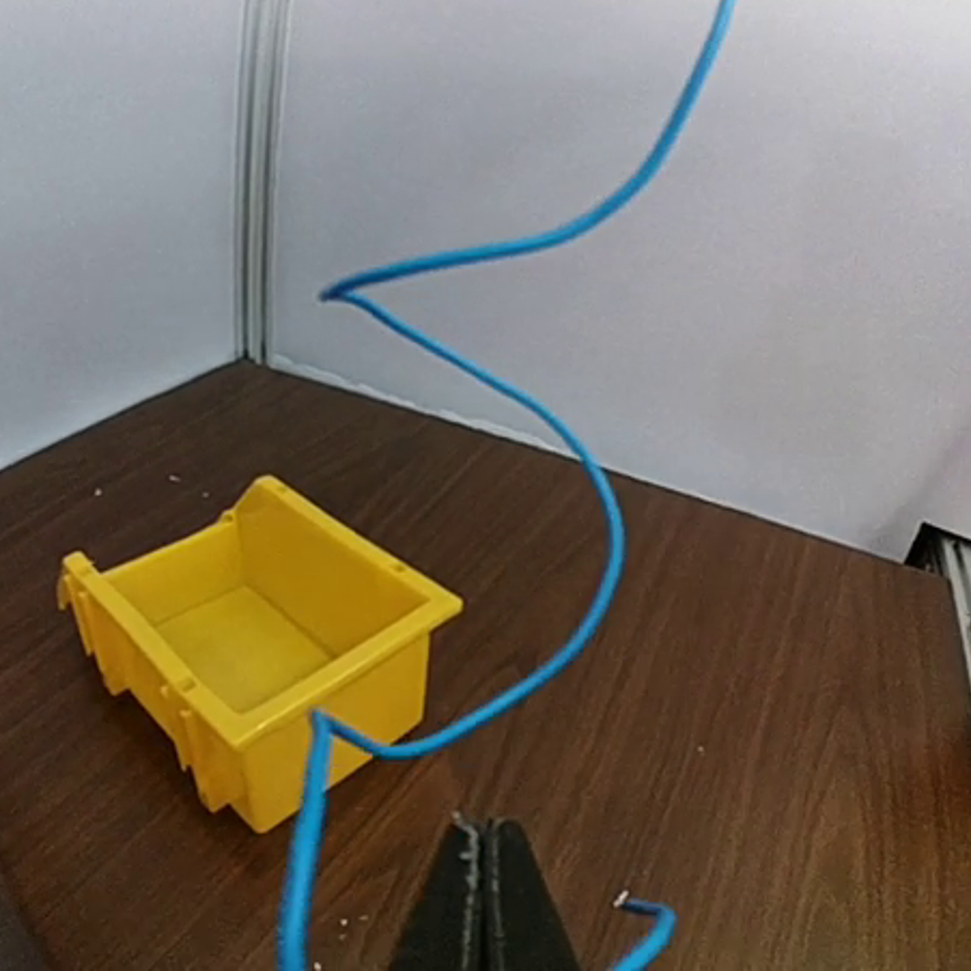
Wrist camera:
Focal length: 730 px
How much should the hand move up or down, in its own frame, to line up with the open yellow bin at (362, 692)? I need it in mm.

down: 110

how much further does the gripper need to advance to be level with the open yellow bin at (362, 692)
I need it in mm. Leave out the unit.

158

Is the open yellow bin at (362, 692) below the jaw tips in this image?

no

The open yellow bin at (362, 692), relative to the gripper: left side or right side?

left

